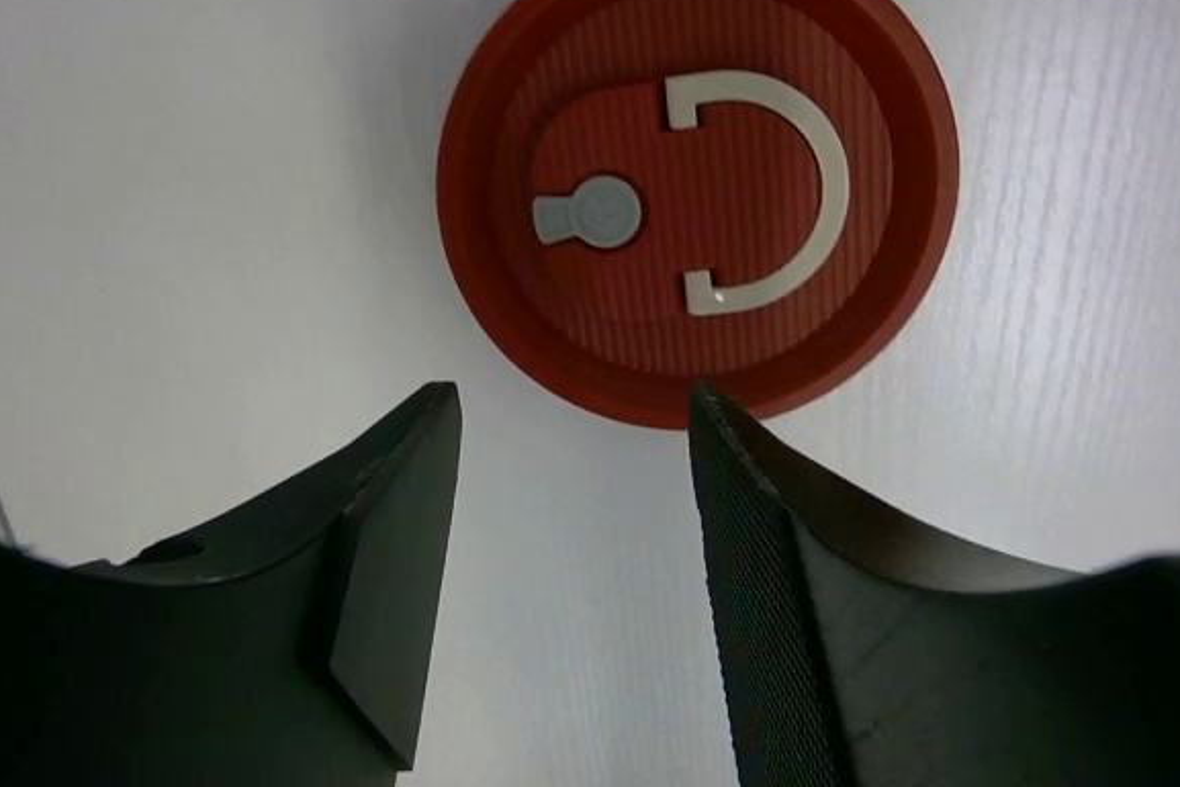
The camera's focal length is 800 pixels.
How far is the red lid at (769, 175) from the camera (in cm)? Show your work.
Real size ≈ 11.3 cm
Opposite edges: (438, 175), (956, 175)
Size in the image = 956 - 438 = 518 px
Distance = focal length * real size / size in the image = 800 * 11.3 / 518 = 17.5 cm
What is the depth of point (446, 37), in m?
0.19
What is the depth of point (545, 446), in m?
0.22
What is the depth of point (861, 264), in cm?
18.4
